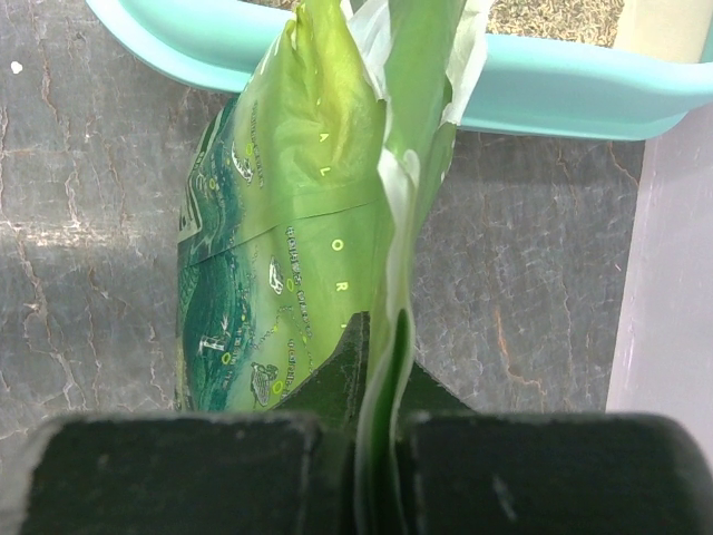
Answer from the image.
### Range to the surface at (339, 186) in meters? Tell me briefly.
Roughly 0.164 m.

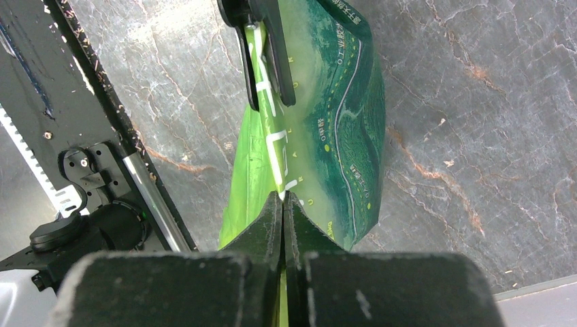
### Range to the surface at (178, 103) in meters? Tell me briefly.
Roughly 0.328 m.

